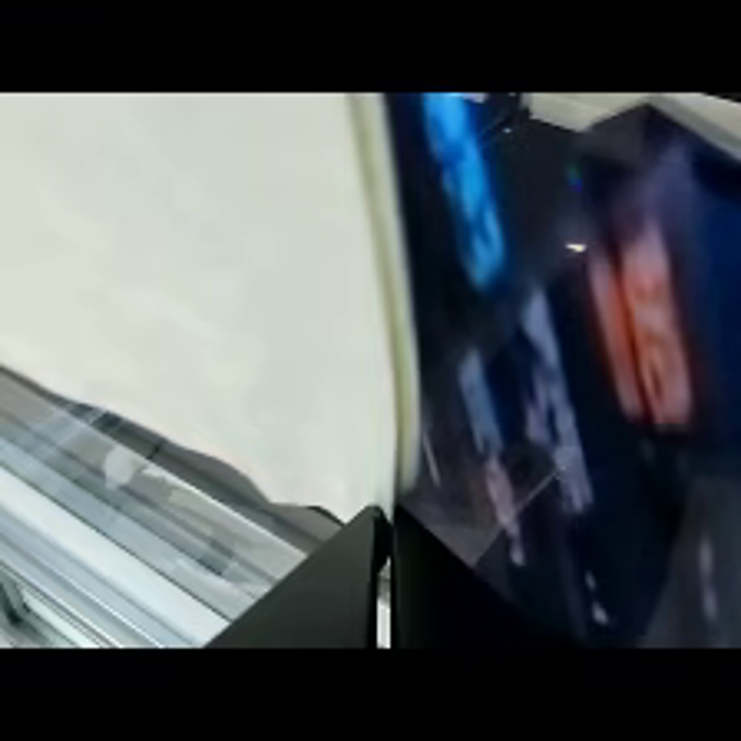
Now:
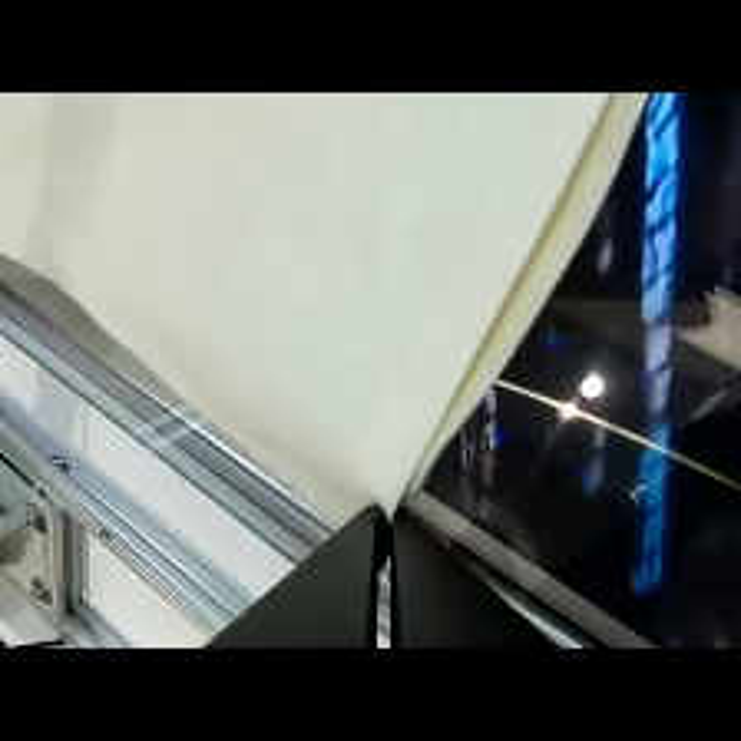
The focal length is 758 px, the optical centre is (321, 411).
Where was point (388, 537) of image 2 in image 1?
on the gripper
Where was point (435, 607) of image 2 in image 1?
on the gripper
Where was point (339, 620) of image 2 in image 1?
on the gripper
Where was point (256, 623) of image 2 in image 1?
on the gripper
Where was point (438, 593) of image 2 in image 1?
on the gripper
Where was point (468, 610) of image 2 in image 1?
on the gripper
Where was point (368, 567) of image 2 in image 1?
on the gripper
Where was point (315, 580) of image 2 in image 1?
on the gripper
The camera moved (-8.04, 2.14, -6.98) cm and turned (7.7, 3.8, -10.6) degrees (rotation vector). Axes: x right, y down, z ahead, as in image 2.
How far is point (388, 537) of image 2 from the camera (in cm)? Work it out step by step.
Same point in image 1: it moves with the camera, so can't triangulate
Depth by eye ~ 15.0 cm
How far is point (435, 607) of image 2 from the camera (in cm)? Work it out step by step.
Same point in image 1: it moves with the camera, so can't triangulate
Depth by eye ~ 11.7 cm
